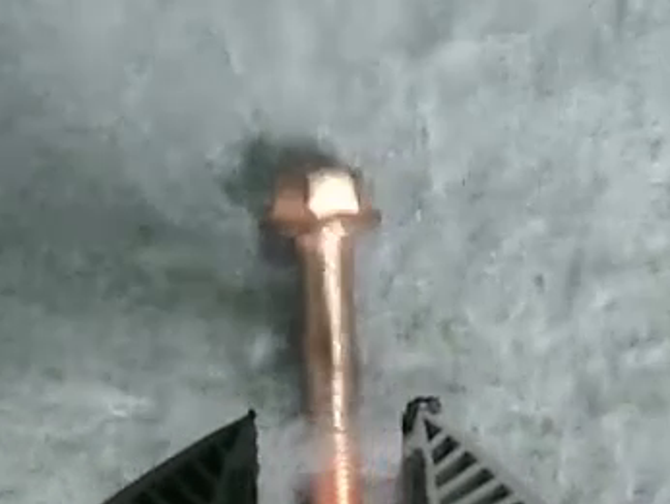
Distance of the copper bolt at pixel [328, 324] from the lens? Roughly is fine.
15 centimetres.

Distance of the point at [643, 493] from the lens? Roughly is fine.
16 centimetres.

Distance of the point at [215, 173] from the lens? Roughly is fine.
16 centimetres.

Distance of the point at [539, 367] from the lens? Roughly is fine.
16 centimetres.

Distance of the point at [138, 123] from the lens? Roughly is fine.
16 centimetres.

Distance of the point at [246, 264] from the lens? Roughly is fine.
16 centimetres.

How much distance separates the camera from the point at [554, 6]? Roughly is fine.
15 centimetres.

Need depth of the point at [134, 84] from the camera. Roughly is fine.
16 centimetres.

